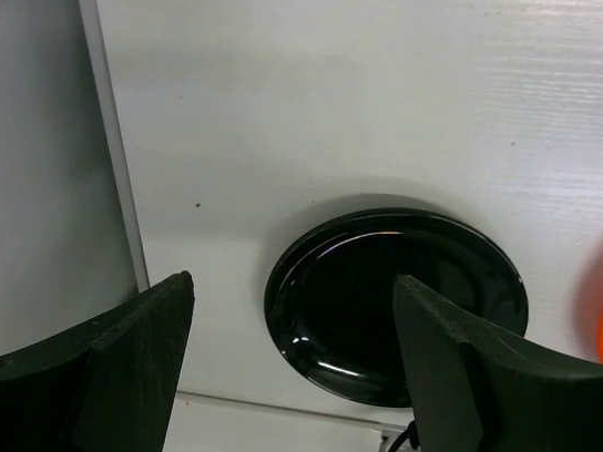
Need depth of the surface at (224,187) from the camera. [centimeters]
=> about 24.5 centimeters
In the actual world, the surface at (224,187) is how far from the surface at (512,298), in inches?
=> about 6.7 inches
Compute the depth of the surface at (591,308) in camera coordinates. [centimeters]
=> about 24.2 centimeters
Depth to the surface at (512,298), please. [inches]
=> about 9.3 inches
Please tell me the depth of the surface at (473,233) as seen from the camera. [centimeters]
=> about 22.1 centimeters
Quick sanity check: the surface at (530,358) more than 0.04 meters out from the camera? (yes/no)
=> yes
